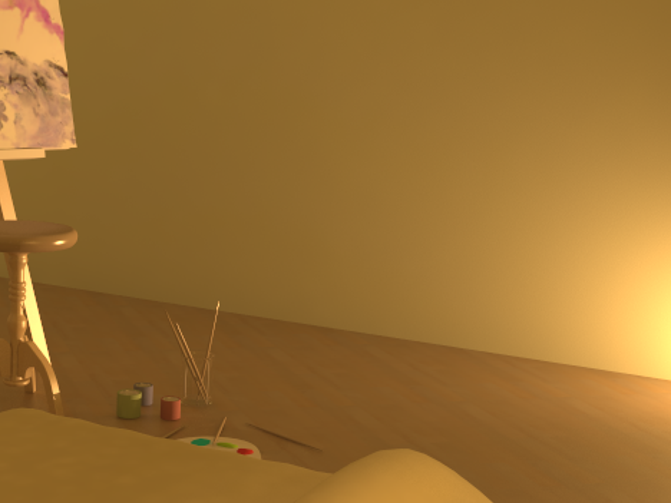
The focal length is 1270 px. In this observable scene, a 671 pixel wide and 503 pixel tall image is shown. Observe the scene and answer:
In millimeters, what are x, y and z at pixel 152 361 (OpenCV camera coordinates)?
(-644, 389, 4437)

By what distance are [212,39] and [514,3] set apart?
4.13ft

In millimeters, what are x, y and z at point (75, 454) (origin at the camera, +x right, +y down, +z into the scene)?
(-431, 338, 2074)

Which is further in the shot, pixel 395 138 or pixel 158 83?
pixel 158 83

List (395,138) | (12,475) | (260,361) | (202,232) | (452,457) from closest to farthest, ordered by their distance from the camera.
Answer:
(12,475), (452,457), (260,361), (395,138), (202,232)

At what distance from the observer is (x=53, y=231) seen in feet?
12.3

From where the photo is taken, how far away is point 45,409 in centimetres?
378

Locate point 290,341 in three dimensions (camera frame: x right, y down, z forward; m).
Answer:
(-0.18, 0.35, 4.89)

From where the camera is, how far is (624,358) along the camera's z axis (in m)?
4.72

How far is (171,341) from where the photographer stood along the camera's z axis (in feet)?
15.6

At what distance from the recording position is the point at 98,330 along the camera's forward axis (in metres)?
4.87

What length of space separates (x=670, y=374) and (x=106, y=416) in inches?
82.1

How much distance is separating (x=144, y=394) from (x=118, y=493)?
1.98 m

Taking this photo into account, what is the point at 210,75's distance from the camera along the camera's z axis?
17.3ft

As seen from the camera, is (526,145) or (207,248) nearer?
(526,145)

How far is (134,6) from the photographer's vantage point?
5368 mm

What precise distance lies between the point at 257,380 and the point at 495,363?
97 cm

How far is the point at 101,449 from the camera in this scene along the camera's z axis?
2117 millimetres

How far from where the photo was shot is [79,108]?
5542mm

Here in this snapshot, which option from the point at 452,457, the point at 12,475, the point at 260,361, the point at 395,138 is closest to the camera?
the point at 12,475

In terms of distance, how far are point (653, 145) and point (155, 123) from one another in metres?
2.05

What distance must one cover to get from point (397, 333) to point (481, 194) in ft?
2.13

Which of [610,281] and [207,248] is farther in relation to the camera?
[207,248]
